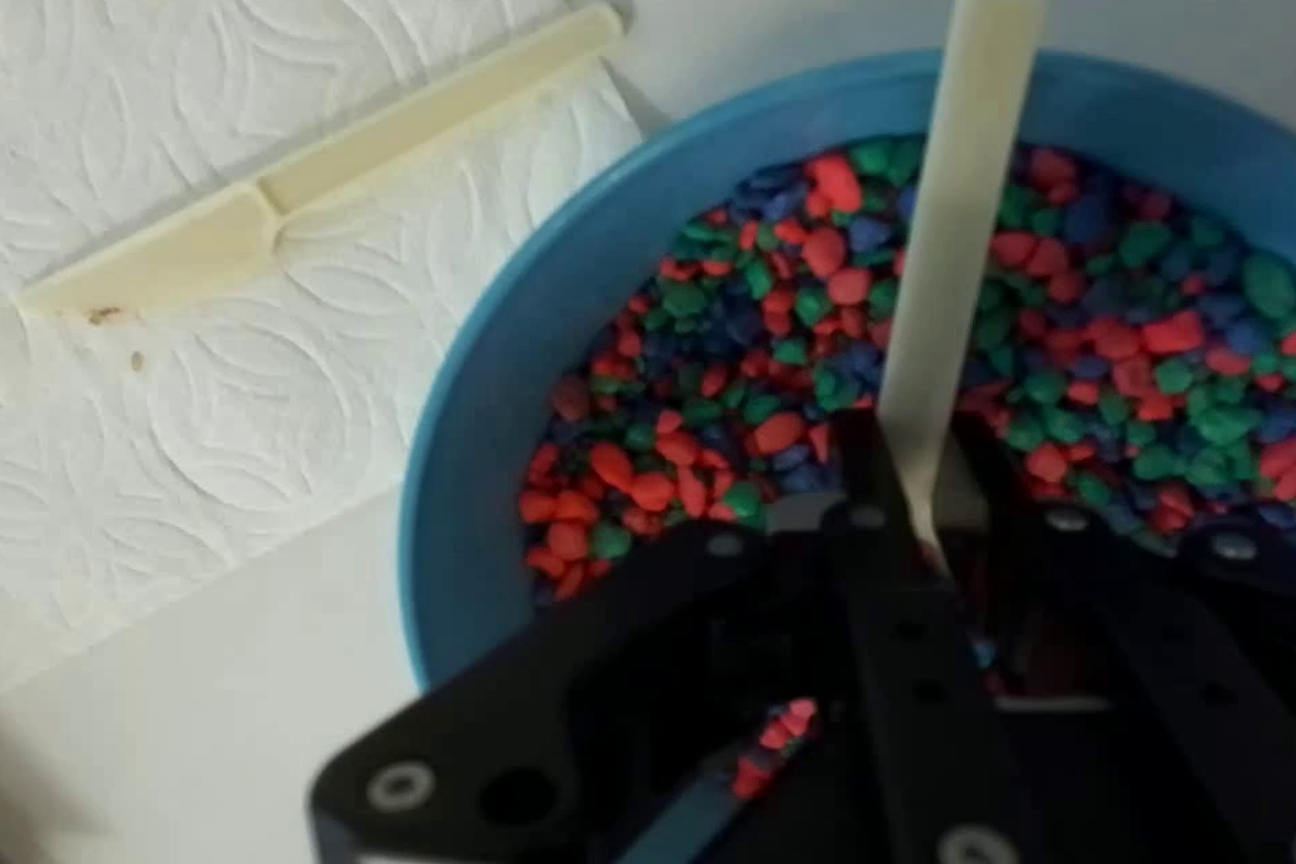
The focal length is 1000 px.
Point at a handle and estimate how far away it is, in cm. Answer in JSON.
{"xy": [371, 145], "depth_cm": 20.1}
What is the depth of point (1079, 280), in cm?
16.4
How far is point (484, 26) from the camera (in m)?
0.194
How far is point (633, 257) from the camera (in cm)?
16.7
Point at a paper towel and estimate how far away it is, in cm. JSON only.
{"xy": [118, 33], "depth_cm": 20.0}
